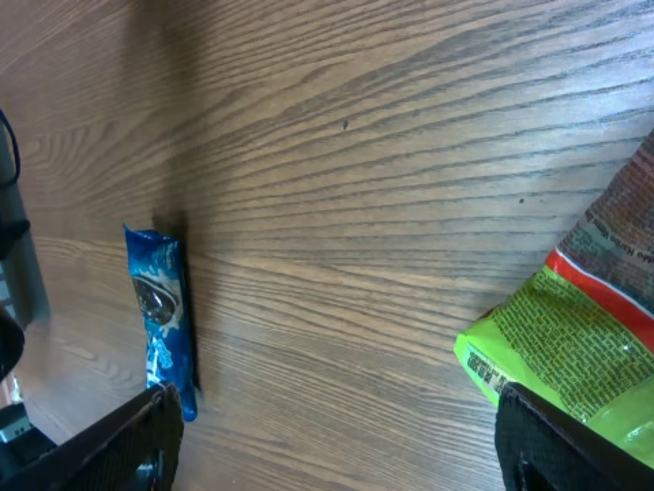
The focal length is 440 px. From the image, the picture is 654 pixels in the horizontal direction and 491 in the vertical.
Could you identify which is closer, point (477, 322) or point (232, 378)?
point (477, 322)

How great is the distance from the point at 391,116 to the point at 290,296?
0.15 meters

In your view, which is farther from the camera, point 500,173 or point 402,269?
point 402,269

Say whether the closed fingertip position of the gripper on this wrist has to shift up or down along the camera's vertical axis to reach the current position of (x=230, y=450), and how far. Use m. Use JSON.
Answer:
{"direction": "down", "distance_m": 0.167}

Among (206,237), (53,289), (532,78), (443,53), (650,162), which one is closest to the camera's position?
(650,162)

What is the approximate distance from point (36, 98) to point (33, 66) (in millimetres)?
37

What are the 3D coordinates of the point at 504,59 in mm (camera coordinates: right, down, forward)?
(78, -81, 190)

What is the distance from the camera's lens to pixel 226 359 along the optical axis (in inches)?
15.53

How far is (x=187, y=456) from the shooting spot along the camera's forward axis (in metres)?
0.50

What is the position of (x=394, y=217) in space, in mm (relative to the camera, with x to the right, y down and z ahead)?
(38, -16, 246)

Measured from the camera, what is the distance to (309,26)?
248 millimetres

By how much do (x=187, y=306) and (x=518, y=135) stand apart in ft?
1.06

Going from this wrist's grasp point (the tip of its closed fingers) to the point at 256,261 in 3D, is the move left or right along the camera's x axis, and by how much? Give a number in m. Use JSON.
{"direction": "left", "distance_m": 0.054}

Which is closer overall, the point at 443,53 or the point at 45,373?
the point at 443,53

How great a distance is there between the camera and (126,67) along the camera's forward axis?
0.37 meters

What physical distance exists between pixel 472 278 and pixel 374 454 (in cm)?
15.9

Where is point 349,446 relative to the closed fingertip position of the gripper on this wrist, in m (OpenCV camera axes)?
(0.015, 0.112, 0.227)

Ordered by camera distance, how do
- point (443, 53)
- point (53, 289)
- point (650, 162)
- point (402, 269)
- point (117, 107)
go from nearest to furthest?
point (650, 162)
point (443, 53)
point (402, 269)
point (117, 107)
point (53, 289)

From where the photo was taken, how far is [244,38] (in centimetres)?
28.1

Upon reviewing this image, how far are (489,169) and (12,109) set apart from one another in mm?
598

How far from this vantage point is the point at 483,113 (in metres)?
0.20

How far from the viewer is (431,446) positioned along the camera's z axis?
0.27m

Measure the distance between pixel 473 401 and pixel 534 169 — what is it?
0.435 ft

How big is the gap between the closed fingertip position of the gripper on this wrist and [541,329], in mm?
122

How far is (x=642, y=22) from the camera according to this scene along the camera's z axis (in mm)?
157

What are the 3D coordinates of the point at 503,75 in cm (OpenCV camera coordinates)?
(7.8, -7.5, 19.2)

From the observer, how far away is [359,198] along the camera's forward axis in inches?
10.15
